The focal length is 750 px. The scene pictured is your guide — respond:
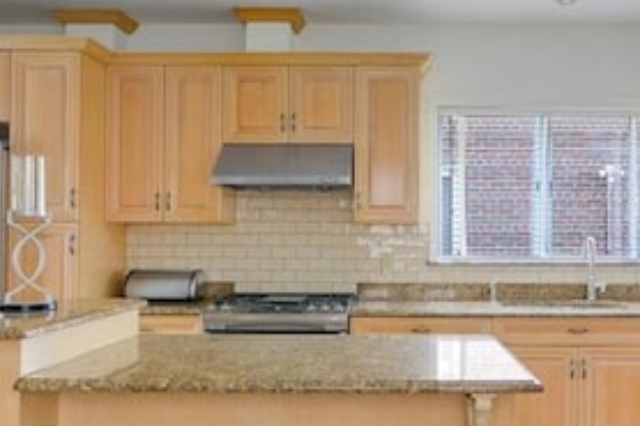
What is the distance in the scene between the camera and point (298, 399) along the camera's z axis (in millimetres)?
2238

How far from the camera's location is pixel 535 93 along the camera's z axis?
180 inches

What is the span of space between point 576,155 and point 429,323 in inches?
60.8

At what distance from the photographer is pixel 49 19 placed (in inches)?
189

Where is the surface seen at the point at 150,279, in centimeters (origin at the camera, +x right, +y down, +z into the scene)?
(-96, 39, 447)

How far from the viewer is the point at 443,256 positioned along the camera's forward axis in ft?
15.2

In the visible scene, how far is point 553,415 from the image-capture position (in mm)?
3858

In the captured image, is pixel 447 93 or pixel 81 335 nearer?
pixel 81 335

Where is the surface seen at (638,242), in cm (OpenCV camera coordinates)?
(201, 19, 452)

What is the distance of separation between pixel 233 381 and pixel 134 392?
1.08 ft

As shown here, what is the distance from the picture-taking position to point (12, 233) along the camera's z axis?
4.23 m

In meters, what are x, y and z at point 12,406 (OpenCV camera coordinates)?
(-0.81, 0.52, 2.11)

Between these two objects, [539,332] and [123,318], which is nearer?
[123,318]

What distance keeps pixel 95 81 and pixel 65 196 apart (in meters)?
0.69

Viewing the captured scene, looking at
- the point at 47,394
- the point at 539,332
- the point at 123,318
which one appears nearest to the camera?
the point at 47,394

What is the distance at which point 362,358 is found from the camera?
2.26 meters

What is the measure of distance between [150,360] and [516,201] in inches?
115

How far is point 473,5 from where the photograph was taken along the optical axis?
4.24 meters

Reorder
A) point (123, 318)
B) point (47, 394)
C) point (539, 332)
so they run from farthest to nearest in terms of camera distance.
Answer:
point (539, 332) → point (123, 318) → point (47, 394)

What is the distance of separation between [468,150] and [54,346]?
302cm

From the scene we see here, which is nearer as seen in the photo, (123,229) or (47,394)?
(47,394)

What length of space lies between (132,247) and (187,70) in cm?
116

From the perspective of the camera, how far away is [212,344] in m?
2.66
